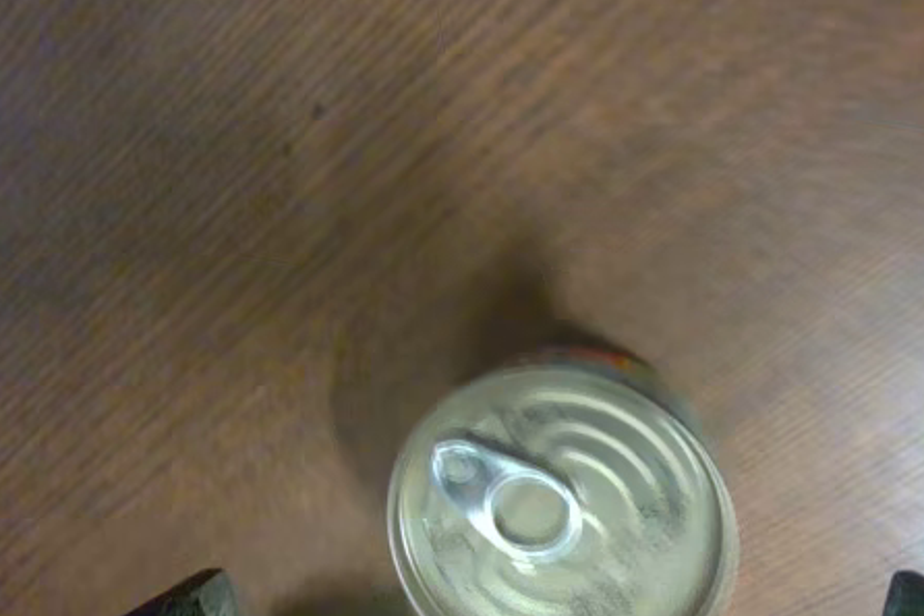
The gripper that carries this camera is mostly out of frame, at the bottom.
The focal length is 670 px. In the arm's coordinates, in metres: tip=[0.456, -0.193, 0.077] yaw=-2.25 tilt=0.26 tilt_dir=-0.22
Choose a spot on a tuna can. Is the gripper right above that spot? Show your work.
Tuna can: pixel (566, 546)
Where the gripper would land: (591, 477)
Error right in the picture ≈ -0.005 m
Error up in the picture ≈ -0.016 m
Picture right, in the arm's axes = (cos(yaw), sin(yaw)) = (cos(-2.25), sin(-2.25)) = (-0.628, -0.778)
Picture up, in the arm's axes = (-sin(yaw), cos(yaw)) = (0.778, -0.628)
Move = error right · picture right + error up · picture up = -0.005 · (-0.628, -0.778) + (-0.016) · (0.778, -0.628) = (-0.009, 0.014) m
Goal = tip + move = (0.456, -0.193) + (-0.009, 0.014) = (0.447, -0.179) m
Length of the move = √((-0.009)² + 0.014²) = 0.017 m
Lined up (within 0.02 m)? 0.017 < 0.02, so yes
